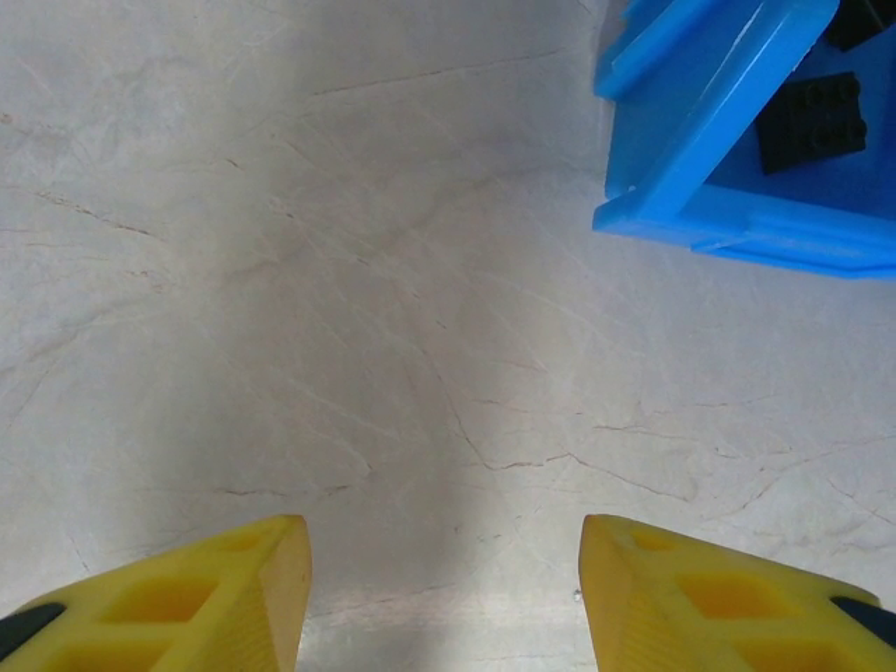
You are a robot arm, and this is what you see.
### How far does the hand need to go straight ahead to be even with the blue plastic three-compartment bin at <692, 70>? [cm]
10.9

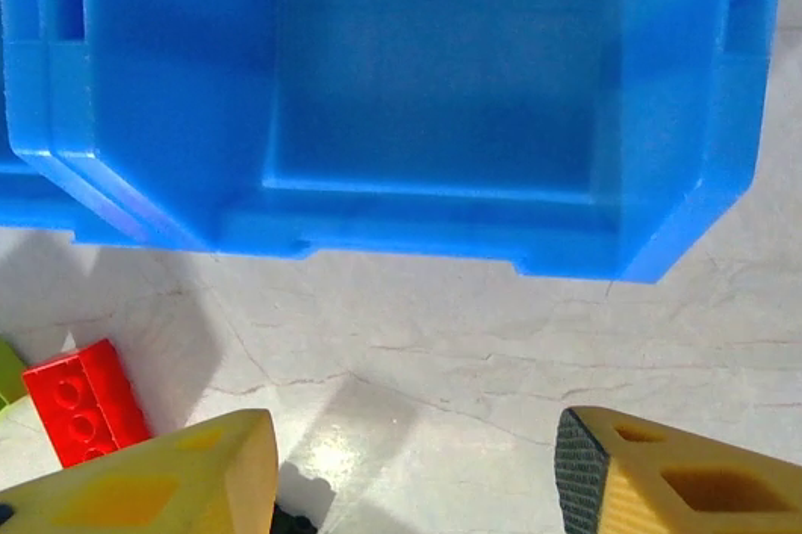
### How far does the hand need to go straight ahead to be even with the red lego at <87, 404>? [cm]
12.4

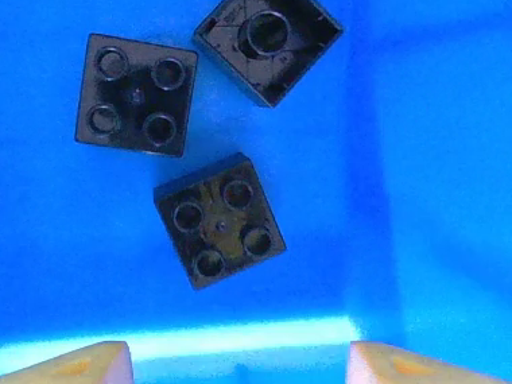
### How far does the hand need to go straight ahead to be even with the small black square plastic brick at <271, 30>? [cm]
9.1

